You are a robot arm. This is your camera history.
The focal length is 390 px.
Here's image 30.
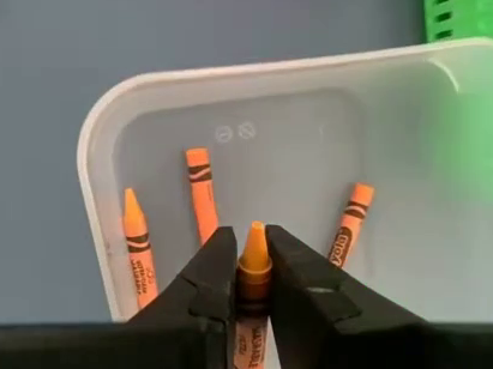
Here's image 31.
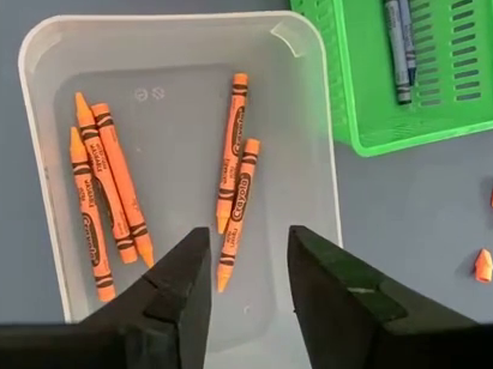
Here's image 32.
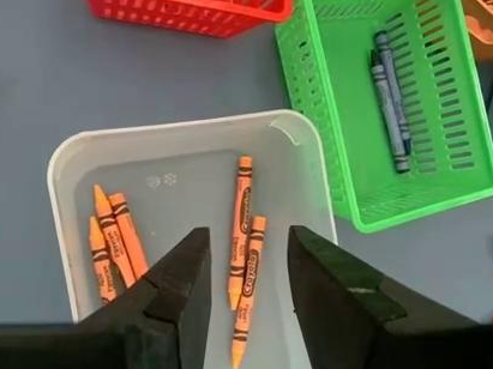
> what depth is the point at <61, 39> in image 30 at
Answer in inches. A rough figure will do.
About 5 inches
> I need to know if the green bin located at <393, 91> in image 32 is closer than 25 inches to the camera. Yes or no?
Yes
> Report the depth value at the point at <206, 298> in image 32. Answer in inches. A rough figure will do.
About 4 inches
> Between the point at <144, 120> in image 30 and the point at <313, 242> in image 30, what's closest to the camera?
The point at <144, 120> in image 30
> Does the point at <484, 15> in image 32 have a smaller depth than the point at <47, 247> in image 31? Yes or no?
No
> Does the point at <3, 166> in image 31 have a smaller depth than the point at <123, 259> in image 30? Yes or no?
No
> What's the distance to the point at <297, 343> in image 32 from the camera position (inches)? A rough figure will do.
About 10 inches
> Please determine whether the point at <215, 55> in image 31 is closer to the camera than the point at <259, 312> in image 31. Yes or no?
Yes
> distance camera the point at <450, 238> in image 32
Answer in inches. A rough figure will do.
About 12 inches
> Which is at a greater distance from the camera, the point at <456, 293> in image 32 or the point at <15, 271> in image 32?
The point at <456, 293> in image 32
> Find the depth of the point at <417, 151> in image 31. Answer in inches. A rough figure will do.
About 12 inches
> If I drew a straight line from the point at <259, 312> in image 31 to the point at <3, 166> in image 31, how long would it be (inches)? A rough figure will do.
About 7 inches
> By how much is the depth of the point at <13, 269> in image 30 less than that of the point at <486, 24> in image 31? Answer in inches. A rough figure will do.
4 inches
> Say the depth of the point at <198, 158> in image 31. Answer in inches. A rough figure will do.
About 9 inches
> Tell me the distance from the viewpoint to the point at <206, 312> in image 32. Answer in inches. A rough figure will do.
About 4 inches
